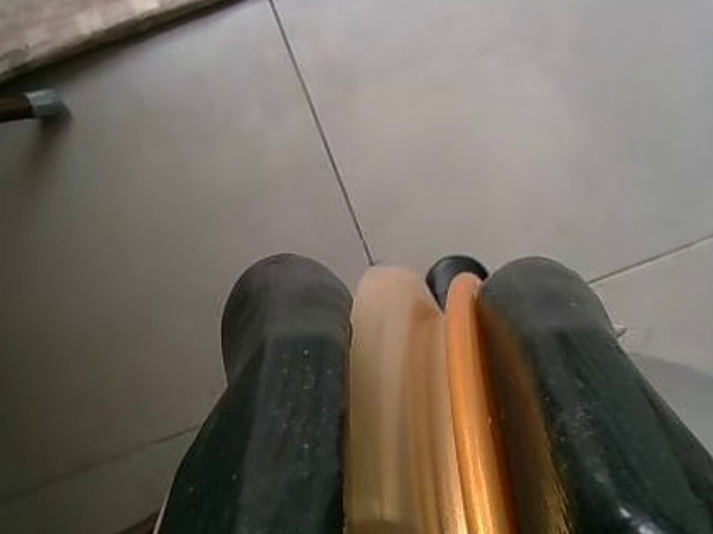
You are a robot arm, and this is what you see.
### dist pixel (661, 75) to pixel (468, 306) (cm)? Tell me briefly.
About 63.9 cm, straight-line.

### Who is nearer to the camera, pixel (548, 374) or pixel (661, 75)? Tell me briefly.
Pixel (548, 374) is nearer the lens.

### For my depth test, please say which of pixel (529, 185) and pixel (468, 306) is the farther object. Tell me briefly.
I'd go with pixel (529, 185).

